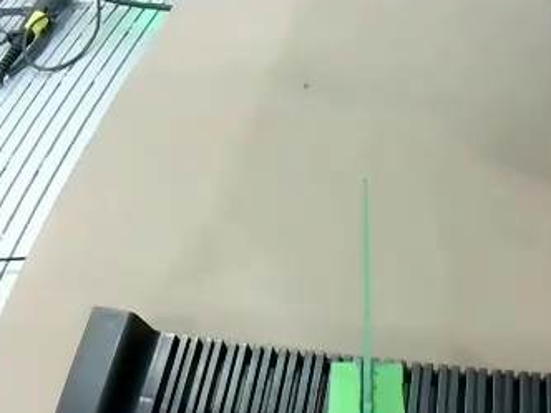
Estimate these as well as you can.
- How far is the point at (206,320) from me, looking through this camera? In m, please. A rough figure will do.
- 0.39 m
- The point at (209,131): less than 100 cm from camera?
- Yep
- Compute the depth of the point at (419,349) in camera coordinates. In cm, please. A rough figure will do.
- 35 cm
